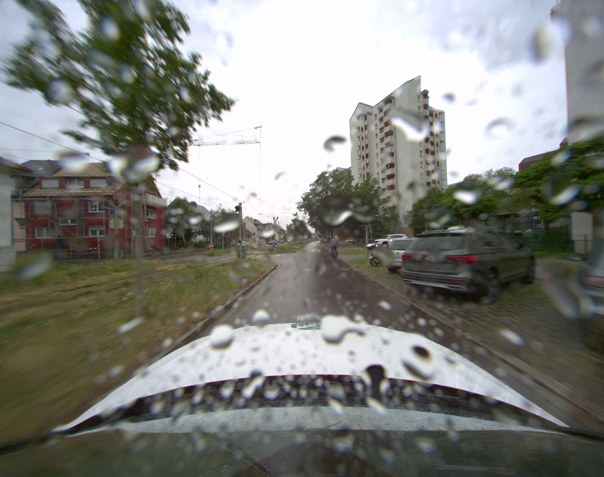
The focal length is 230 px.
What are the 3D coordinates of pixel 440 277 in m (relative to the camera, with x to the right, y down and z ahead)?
(2.96, 0.89, 4.97)

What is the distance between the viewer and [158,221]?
3400 centimetres

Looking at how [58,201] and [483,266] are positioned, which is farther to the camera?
[58,201]

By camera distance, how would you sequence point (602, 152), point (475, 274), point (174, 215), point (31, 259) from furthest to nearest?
point (174, 215) → point (31, 259) → point (602, 152) → point (475, 274)

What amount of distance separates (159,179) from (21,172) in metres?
20.3

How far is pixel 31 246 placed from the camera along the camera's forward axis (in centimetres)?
2445

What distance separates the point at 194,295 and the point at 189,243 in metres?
37.8

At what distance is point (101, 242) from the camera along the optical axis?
984 inches

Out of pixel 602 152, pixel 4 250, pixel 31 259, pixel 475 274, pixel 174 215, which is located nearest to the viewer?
pixel 475 274

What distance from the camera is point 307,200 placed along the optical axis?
136 feet

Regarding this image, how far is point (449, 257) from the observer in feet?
15.8

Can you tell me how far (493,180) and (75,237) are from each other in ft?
199

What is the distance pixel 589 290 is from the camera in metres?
2.63

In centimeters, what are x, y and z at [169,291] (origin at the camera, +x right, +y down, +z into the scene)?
(-384, 152, 635)

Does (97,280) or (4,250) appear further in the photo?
(4,250)

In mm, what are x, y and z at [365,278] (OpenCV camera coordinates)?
(2270, 1574, 8643)

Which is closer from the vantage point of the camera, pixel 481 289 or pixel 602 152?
pixel 481 289

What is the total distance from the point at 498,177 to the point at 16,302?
181 feet

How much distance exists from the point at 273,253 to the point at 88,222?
20.5 metres

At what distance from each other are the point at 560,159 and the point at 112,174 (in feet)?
49.3

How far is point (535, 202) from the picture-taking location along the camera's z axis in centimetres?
1095

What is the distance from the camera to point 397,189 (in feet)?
181

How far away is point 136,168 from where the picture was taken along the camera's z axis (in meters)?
3.89
